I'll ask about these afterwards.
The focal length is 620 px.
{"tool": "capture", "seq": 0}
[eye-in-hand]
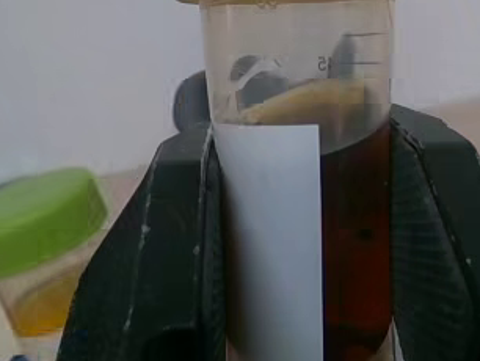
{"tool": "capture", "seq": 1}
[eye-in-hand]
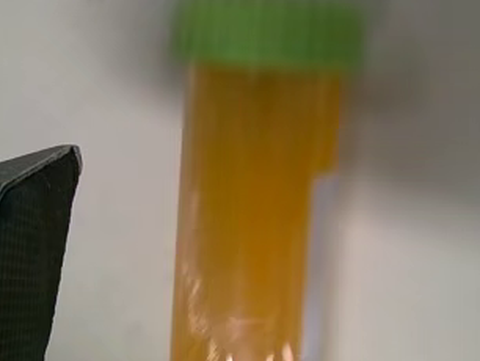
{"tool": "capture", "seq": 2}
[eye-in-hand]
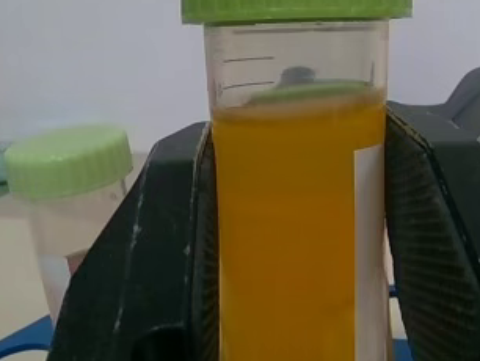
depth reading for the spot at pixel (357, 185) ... 8.6 cm
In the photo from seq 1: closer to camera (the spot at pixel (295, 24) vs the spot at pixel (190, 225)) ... the spot at pixel (295, 24)
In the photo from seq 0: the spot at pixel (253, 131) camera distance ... 7.8 cm
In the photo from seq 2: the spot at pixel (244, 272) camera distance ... 8.9 cm
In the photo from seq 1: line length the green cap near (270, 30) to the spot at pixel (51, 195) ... 4.4 cm
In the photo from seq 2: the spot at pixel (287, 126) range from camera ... 8.2 cm
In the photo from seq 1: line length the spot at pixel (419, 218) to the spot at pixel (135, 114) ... 6.1 cm
